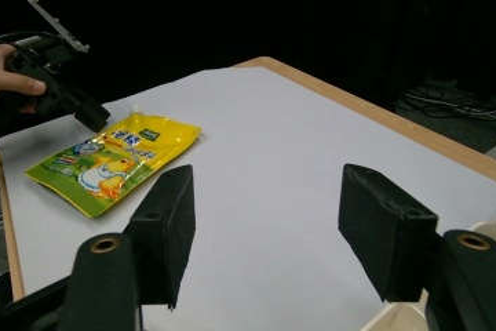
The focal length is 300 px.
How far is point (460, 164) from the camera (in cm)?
39.7
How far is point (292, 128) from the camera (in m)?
0.474
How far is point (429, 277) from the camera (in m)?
0.070
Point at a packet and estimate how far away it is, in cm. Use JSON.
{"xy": [93, 173], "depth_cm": 38.2}
